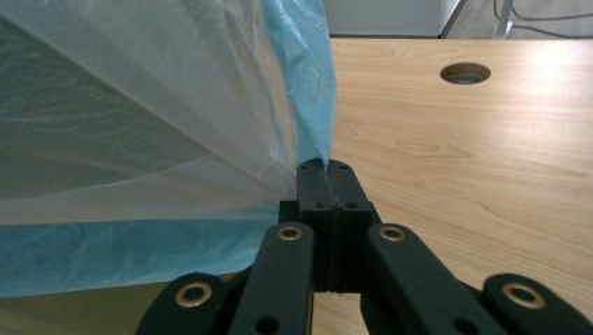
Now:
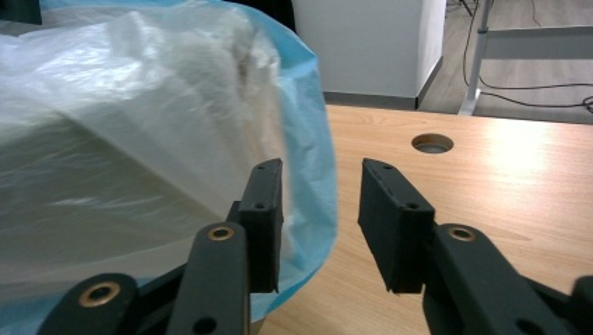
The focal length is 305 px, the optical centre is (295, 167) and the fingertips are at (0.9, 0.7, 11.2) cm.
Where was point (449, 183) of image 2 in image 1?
[485, 116]
